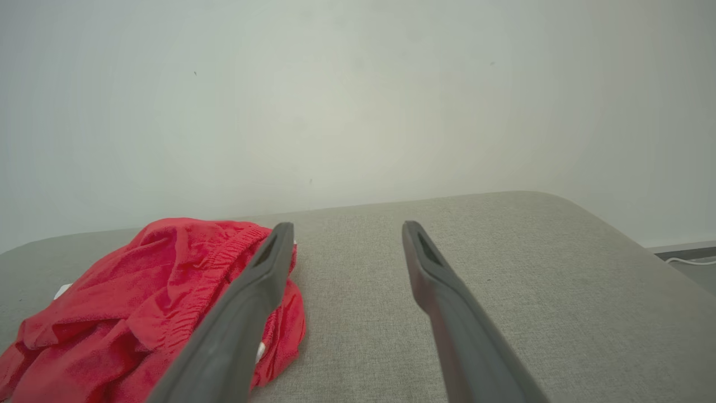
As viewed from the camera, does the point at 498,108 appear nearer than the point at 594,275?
No

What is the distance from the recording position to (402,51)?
1.595 ft

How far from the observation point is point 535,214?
15.02 inches

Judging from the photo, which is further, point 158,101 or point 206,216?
point 206,216

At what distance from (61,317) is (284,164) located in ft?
1.426

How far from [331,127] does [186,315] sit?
17.14 inches

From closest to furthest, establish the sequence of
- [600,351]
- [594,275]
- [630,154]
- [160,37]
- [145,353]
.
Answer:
[145,353] < [600,351] < [594,275] < [160,37] < [630,154]

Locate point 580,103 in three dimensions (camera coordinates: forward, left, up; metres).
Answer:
(0.520, -0.434, 0.189)

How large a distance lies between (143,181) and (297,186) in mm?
342

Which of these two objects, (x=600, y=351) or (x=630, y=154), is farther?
(x=630, y=154)

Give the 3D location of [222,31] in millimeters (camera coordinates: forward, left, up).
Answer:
(473, 239, 299)

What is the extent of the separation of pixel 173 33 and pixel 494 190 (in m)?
0.697

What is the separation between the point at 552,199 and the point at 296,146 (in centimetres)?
46.7

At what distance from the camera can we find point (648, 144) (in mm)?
551

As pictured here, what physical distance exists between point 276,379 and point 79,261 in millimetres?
374

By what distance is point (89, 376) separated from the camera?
155 mm

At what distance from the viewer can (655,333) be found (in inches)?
8.14

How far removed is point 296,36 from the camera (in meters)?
0.477

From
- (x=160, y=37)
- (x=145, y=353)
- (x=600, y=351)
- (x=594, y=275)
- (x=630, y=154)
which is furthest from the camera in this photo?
(x=630, y=154)

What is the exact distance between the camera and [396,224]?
37.9 centimetres

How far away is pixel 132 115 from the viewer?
1.742 ft

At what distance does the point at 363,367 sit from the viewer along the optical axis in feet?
0.669

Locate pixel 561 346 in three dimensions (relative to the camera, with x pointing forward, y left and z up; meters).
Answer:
(0.206, -0.158, -0.113)
